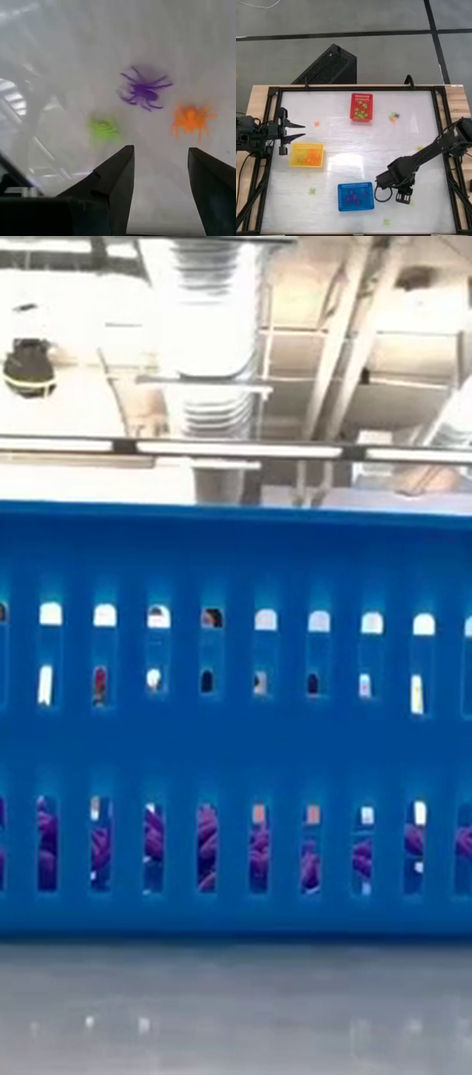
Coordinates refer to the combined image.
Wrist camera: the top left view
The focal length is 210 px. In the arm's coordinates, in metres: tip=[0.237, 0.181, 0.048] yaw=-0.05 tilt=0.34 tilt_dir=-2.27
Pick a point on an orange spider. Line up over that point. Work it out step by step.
Orange spider: pixel (191, 119)
Spot straight below the gripper: (174, 102)
Error right in the image ≈ 0.013 m
Error up in the image ≈ -0.013 m
Image right, in the arm's axes = (cos(yaw), sin(yaw)) = (cos(-0.05), sin(-0.05)) = (0.999, -0.050)
Image up, in the arm's axes = (-sin(yaw), cos(yaw)) = (0.050, 0.999)
Move = error right × image right + error up × image up = 0.013 × (0.999, -0.050) + (-0.013) × (0.050, 0.999) = (0.012, -0.014) m
Goal = tip + move = (0.237, 0.181) + (0.012, -0.014) = (0.249, 0.167) m
Distance to move = √(0.012² + (-0.014)²) = 0.018 m
Already lined up (within 0.02 m)? 0.018 < 0.02, so yes
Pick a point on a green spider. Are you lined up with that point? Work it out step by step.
Green spider: pixel (102, 128)
Spot straight below the gripper: (174, 102)
Error right in the image ≈ -0.057 m
Error up in the image ≈ -0.033 m
Image right, in the arm's axes = (cos(yaw), sin(yaw)) = (cos(-0.05), sin(-0.05)) = (0.999, -0.050)
Image up, in the arm's axes = (-sin(yaw), cos(yaw)) = (0.050, 0.999)
Move = error right × image right + error up × image up = -0.057 × (0.999, -0.050) + (-0.033) × (0.050, 0.999) = (-0.059, -0.030) m
Goal = tip + move = (0.237, 0.181) + (-0.059, -0.030) = (0.178, 0.151) m
Distance to move = √((-0.059)² + (-0.030)²) = 0.066 m
Lined up (within 0.02 m)? 0.066 ≥ 0.02, so no
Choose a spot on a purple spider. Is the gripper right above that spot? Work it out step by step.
Purple spider: pixel (144, 88)
Spot straight below the gripper: (174, 102)
Error right in the image ≈ -0.022 m
Error up in the image ≈ 0.009 m
Image right, in the arm's axes = (cos(yaw), sin(yaw)) = (cos(-0.05), sin(-0.05)) = (0.999, -0.050)
Image up, in the arm's axes = (-sin(yaw), cos(yaw)) = (0.050, 0.999)
Move = error right × image right + error up × image up = -0.022 × (0.999, -0.050) + 0.009 × (0.050, 0.999) = (-0.022, 0.010) m
Goal = tip + move = (0.237, 0.181) + (-0.022, 0.010) = (0.215, 0.191) m
Distance to move = √((-0.022)² + 0.010²) = 0.024 m
Lined up (within 0.02 m)? 0.024 ≥ 0.02, so no
